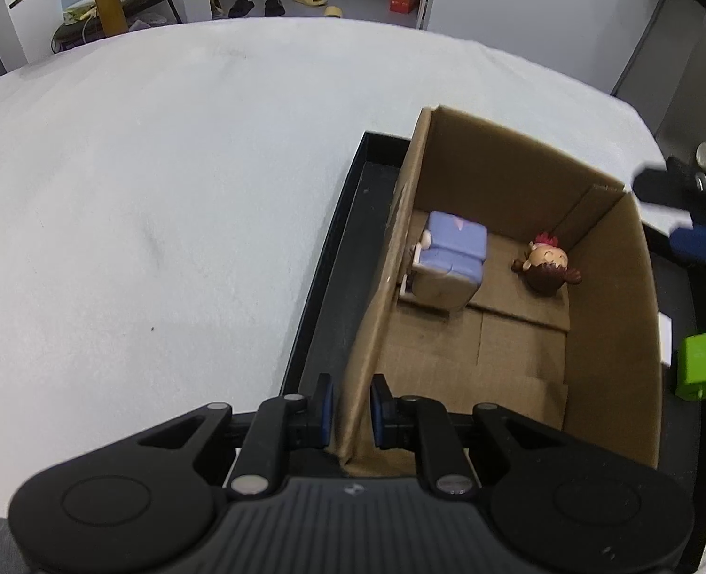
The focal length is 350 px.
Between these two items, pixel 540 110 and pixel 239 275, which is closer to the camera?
pixel 239 275

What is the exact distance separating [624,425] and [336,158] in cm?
27.7

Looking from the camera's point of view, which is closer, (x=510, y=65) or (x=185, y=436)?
(x=185, y=436)

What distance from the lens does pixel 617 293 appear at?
16.4 centimetres

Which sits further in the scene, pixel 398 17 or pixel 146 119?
pixel 398 17

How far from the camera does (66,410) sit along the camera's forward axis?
6.55 inches

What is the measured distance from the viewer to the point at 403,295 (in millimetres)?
198

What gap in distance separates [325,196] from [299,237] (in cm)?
4.3

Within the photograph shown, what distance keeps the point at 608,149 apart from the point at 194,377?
19.94 inches

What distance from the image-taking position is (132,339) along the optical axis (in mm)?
195

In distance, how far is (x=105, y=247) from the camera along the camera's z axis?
22.5 centimetres

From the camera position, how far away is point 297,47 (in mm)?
383

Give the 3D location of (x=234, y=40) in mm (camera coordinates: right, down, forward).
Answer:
(-173, -365, 399)

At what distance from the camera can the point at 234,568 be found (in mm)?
36

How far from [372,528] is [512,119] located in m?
0.407

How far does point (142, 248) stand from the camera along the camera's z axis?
22.6cm

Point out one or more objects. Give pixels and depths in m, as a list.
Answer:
- black tray (328, 267): 0.219 m
- cardboard box (605, 314): 0.171 m
- small brown-haired doll (546, 267): 0.201 m
- purple block toy (454, 252): 0.177 m

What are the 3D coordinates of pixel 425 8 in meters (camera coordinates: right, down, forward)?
(0.313, -1.205, 1.130)
